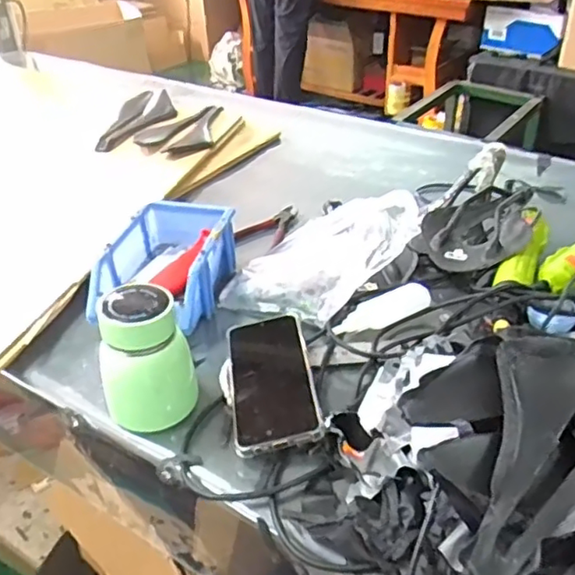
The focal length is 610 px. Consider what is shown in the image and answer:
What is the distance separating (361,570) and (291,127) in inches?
33.86

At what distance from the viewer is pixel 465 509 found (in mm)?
451

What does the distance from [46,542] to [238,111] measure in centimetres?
92.6

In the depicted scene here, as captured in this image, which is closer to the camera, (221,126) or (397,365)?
(397,365)

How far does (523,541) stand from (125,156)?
834 mm

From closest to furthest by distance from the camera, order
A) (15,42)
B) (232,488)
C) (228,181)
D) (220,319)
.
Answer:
(232,488), (220,319), (228,181), (15,42)

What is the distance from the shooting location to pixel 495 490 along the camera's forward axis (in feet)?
1.39

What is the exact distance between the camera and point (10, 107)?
1.23 metres

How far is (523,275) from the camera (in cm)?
68.3

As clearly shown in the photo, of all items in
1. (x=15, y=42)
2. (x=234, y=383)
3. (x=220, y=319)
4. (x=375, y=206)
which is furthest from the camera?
(x=15, y=42)

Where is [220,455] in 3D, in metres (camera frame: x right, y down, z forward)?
(-0.060, 0.150, 0.551)

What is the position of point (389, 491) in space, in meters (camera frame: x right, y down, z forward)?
(0.081, 0.161, 0.485)

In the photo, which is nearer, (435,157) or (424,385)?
(424,385)

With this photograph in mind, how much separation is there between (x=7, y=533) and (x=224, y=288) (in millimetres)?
884

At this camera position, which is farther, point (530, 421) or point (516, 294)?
point (516, 294)

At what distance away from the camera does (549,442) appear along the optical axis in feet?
1.50

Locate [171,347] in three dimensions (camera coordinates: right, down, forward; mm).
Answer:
(-103, 54, 550)

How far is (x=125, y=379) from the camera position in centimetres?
54.7

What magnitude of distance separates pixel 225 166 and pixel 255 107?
225 mm

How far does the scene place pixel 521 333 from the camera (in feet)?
1.86

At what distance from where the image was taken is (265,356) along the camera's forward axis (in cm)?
60.5

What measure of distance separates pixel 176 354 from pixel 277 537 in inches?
7.05

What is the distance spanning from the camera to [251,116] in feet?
3.80
